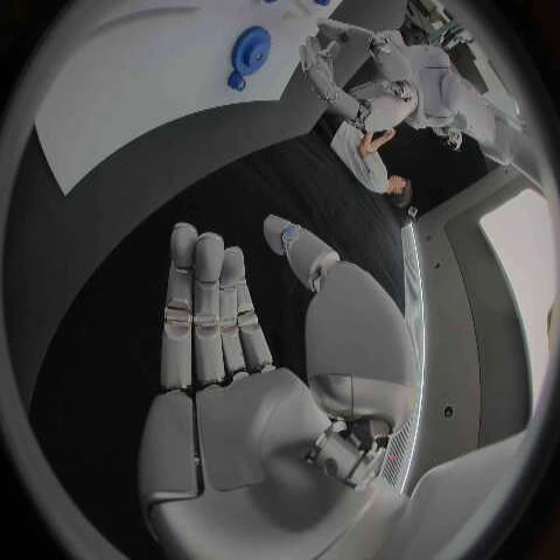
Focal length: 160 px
Query: Would you say the spot at pixel [188, 134] is behind the spot at pixel [205, 162], depth-wise, from the camera's view? (Y/N)
Result: N.
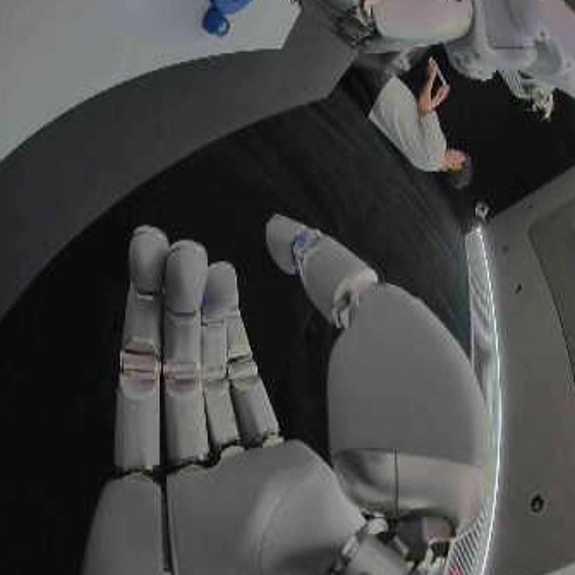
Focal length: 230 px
Query: Would you say the spot at pixel [105, 105] is behind the spot at pixel [88, 181], depth-wise, from the camera's view? (Y/N)
Result: N.
